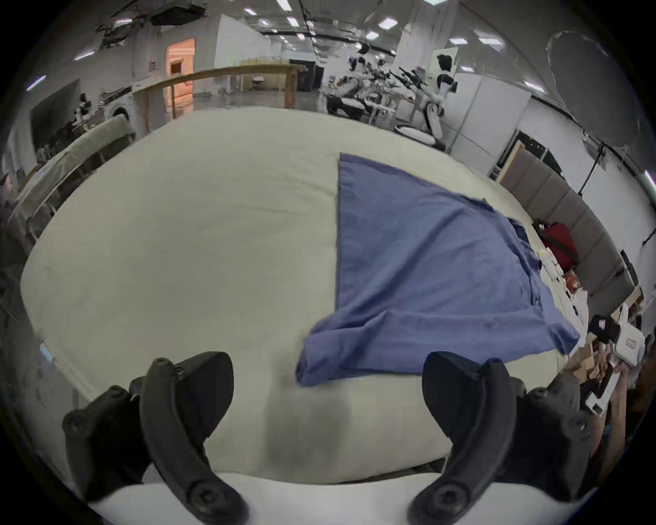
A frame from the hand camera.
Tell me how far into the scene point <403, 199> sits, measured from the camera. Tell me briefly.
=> Estimated at 34.2 cm.
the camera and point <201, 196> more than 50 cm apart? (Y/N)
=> N.
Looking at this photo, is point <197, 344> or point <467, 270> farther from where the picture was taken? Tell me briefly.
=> Point <467, 270> is more distant.
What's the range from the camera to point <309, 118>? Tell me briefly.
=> Roughly 67.6 cm.
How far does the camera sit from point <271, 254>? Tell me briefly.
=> The depth is 20.8 cm.
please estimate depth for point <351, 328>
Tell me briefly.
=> 16.3 cm from the camera.
